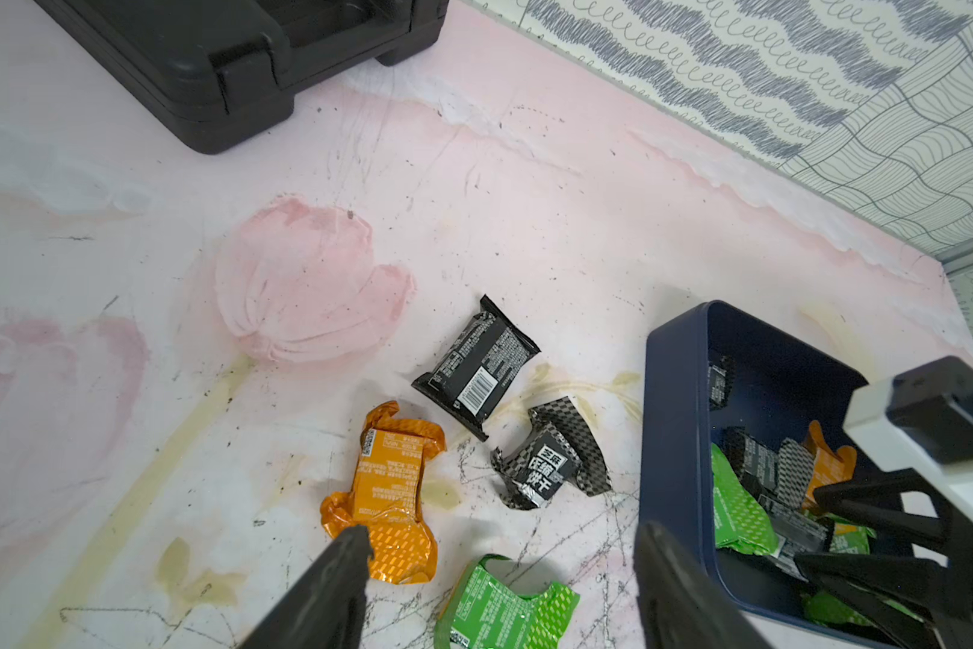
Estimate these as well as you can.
tip-to-green packet at (508, 628) offset	right: 0 centimetres, then down: 14 centimetres, then forward: 5 centimetres
remaining stroke from the fingertips to the black packet at (468, 382)	14 centimetres
the black packet at (468, 382) side-to-side offset relative to the gripper	left: 2 centimetres
the orange wrapper at (380, 505) forward distance from tips along the approach axis	8 centimetres
the orange wrapper at (380, 505) lateral side relative to the gripper	left
